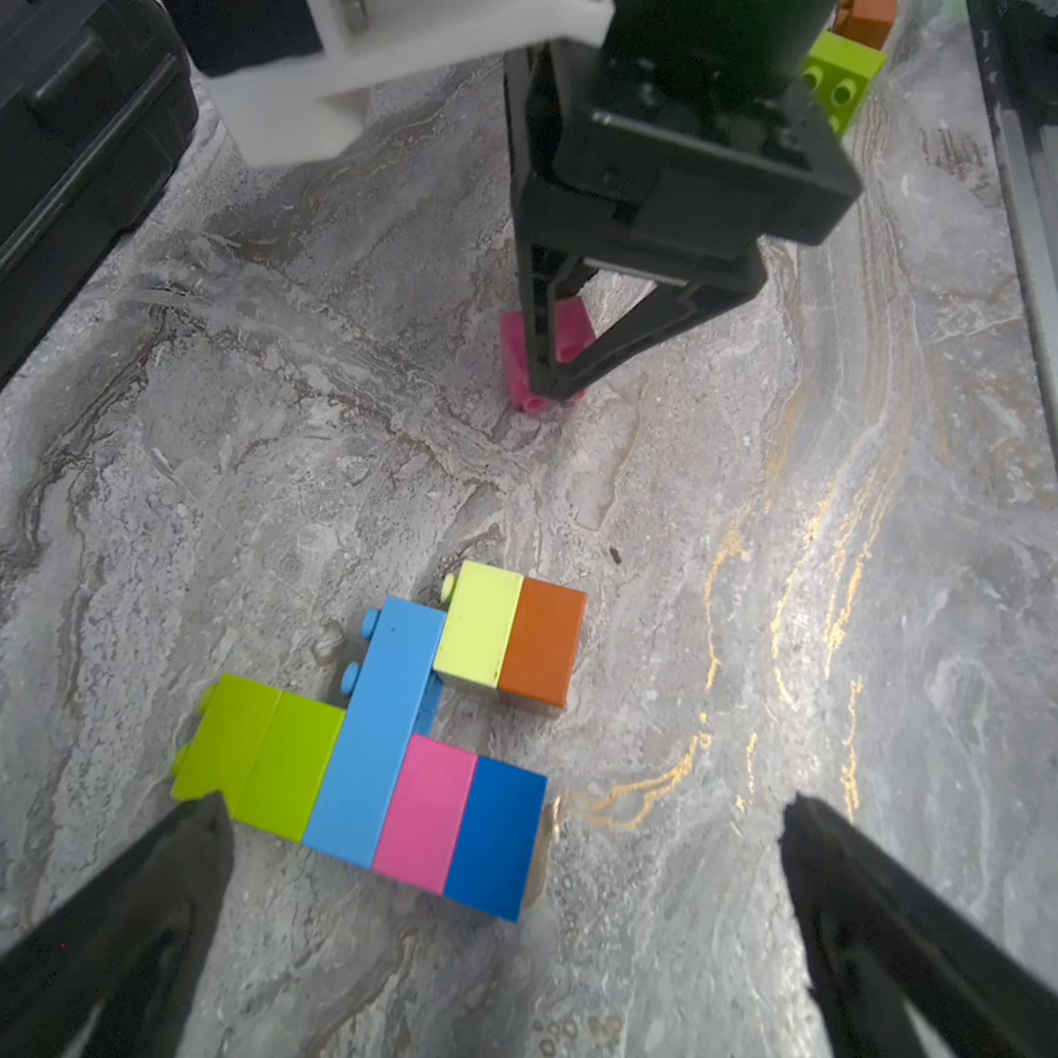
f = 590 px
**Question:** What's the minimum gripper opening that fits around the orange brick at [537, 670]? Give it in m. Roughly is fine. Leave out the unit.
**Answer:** 0.02

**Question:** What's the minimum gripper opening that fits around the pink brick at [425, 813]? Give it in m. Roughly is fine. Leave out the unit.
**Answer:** 0.02

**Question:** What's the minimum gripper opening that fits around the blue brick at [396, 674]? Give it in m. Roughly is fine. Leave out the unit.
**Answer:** 0.02

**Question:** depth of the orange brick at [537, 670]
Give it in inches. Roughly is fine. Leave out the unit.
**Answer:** 6

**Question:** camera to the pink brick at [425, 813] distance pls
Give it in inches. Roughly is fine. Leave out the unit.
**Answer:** 6

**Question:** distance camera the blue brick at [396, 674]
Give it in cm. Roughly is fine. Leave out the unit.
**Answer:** 17

